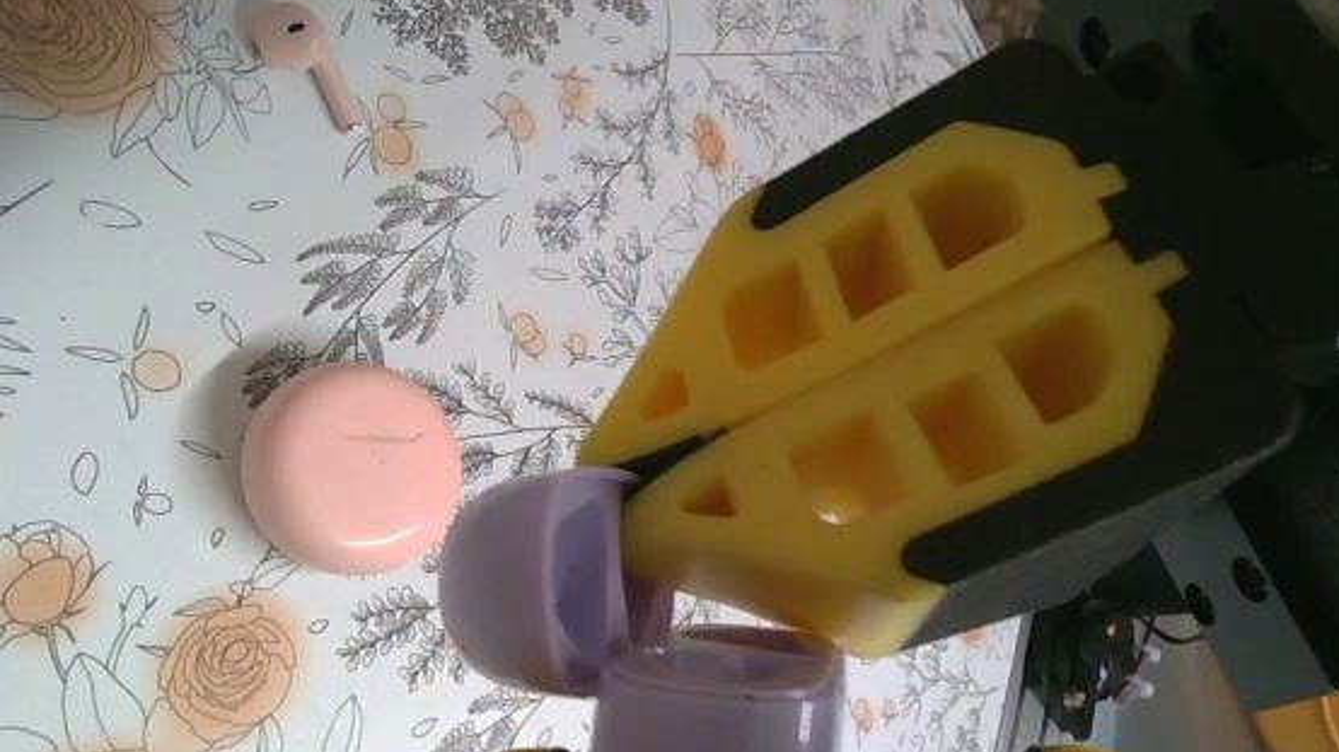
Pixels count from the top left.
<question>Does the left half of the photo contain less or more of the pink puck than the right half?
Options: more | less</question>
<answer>more</answer>
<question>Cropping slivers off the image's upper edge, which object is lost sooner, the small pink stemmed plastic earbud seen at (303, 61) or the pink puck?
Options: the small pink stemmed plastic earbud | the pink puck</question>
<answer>the small pink stemmed plastic earbud</answer>
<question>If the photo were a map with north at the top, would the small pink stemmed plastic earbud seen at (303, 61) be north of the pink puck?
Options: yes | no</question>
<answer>yes</answer>
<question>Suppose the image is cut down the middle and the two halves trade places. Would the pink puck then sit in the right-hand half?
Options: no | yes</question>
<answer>yes</answer>
